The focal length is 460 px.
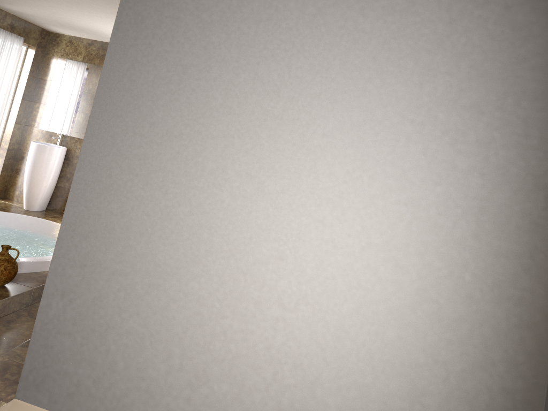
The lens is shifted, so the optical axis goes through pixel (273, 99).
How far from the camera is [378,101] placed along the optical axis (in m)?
2.20

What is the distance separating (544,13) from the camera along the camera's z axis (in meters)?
2.14

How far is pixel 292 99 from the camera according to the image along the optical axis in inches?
89.3

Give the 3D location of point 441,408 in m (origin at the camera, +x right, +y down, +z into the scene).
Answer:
(0.71, 1.31, 1.96)

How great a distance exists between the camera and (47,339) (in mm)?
2286

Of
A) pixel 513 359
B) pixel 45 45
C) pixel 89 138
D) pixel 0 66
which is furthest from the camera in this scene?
pixel 45 45

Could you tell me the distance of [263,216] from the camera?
2.21m

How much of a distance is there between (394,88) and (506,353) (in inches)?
48.1

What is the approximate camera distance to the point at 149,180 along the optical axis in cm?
233

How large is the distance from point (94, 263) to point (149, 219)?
0.35m

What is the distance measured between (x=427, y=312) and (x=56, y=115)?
6058mm

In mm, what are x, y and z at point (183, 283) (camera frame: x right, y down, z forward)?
(-436, 885, 2221)

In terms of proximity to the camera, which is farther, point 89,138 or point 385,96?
point 89,138

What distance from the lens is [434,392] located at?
77.8 inches

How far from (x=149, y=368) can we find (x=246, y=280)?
2.05 feet

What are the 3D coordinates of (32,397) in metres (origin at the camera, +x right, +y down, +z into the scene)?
(-1.17, 1.45, 2.25)

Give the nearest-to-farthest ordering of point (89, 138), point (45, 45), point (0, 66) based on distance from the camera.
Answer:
point (89, 138) → point (0, 66) → point (45, 45)

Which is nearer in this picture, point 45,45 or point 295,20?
point 295,20

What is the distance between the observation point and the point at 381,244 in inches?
82.7

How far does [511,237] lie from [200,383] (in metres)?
1.55

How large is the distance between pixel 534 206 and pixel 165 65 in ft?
6.12

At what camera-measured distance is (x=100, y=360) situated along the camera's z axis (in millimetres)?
2229

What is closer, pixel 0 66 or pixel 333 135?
pixel 333 135
